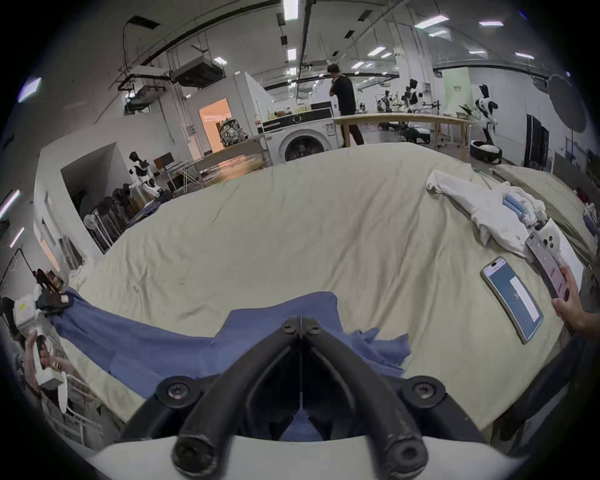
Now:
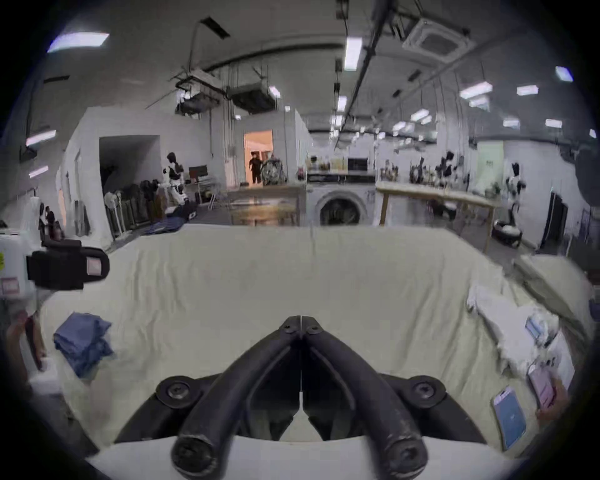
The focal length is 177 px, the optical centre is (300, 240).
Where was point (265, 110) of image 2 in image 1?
[214, 81]
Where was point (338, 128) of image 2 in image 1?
[295, 79]
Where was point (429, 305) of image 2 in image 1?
[385, 193]
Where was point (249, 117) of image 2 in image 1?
[199, 92]
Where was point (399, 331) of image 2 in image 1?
[353, 216]
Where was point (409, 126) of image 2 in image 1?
[369, 63]
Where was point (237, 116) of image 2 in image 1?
[187, 96]
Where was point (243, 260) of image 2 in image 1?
[212, 206]
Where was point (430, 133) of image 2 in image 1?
[391, 67]
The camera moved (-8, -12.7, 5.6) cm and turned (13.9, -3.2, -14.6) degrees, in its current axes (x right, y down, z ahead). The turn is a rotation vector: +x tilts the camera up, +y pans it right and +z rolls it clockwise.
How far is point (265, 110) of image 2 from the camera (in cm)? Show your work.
Match in image 1: (214, 81)
Lens distortion: too large to triangulate
Estimated depth ≈ 513.7 cm
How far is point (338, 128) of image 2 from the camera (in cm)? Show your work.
Match in image 1: (295, 79)
Lens distortion: too large to triangulate
Estimated depth ≈ 645.7 cm
